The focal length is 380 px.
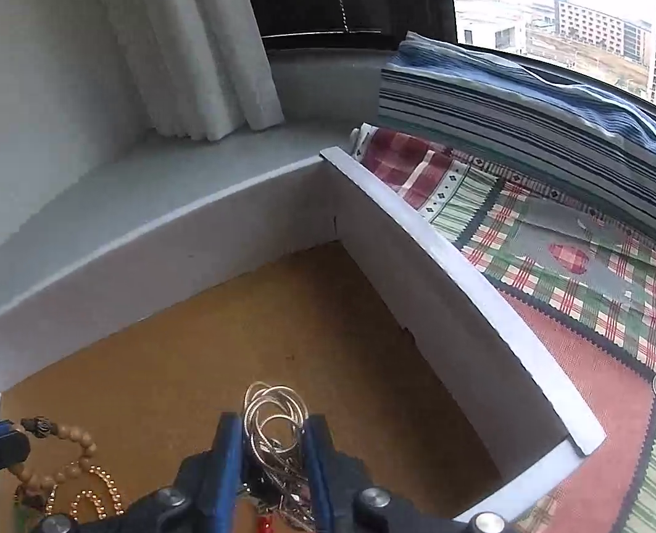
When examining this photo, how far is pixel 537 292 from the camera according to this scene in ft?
1.052

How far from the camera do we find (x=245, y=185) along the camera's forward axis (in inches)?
12.83

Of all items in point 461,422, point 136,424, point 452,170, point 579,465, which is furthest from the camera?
point 452,170

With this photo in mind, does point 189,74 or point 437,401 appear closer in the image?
point 437,401

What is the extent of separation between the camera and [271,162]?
579 millimetres

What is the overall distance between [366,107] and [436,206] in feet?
0.801

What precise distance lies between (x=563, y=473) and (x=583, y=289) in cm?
24.5

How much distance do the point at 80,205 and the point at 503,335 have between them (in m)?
0.751

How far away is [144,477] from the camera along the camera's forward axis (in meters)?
0.238

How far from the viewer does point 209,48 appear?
57.4cm

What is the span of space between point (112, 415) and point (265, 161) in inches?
17.30

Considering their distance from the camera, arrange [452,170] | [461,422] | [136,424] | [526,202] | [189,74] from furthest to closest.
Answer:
[189,74], [452,170], [526,202], [136,424], [461,422]

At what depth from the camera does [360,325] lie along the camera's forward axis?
1.059 feet

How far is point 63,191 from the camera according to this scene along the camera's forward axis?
722 mm

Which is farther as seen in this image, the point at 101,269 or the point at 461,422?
the point at 101,269

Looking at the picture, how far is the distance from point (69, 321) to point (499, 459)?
40.3 centimetres

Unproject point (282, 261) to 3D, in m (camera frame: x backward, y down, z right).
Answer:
(-0.392, -0.005, -0.047)

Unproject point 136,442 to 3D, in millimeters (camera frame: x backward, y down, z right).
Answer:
(-261, 145, -158)

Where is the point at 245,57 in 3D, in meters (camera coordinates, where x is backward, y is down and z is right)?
(-0.586, -0.375, -0.128)

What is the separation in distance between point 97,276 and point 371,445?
280 mm

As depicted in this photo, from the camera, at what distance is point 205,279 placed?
36.9cm

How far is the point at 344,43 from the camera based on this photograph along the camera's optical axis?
637 mm

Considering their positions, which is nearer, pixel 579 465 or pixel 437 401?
pixel 579 465
